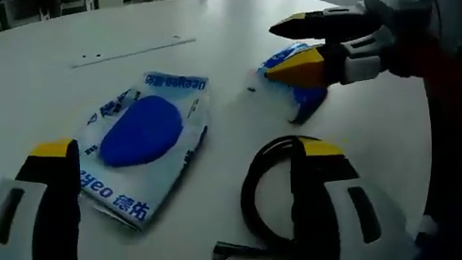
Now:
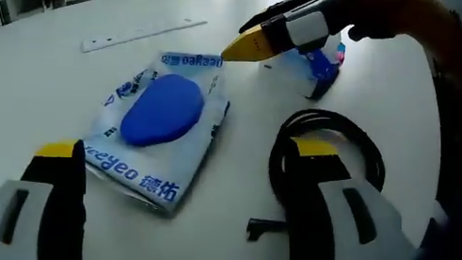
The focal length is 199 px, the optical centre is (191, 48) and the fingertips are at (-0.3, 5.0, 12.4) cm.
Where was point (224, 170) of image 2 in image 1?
[195, 194]
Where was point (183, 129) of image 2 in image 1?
[159, 152]
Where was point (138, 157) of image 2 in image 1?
[114, 177]
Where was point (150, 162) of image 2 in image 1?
[124, 182]
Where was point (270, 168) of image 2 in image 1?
[242, 193]
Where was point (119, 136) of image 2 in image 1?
[99, 155]
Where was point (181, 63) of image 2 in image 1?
[164, 84]
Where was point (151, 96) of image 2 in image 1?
[133, 117]
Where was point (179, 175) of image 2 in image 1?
[151, 196]
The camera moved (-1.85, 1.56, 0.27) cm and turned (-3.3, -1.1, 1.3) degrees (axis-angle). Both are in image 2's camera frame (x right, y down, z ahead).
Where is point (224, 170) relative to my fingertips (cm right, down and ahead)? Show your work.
Match in image 1: (195, 194)
Lens distortion: too large to triangulate
Depth by eye: about 14.7 cm
Right of the camera: about 2.8 cm
Down from the camera: about 10.5 cm
Offset = (right, down, depth) - fingertips = (2.8, 10.5, 14.7) - (-0.3, 5.0, 12.4) = (3.1, 5.5, 2.3) cm
Between the fingers? no
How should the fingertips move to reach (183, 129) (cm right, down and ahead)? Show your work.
Match in image 1: (159, 152)
Lens distortion: too large to triangulate
Depth by eye: about 17.2 cm
Right of the camera: about -0.8 cm
Down from the camera: about 7.4 cm
Offset = (right, down, depth) - fingertips = (-0.8, 7.4, 17.2) - (-0.3, 5.0, 12.4) = (-0.5, 2.4, 4.8) cm
Between the fingers? no
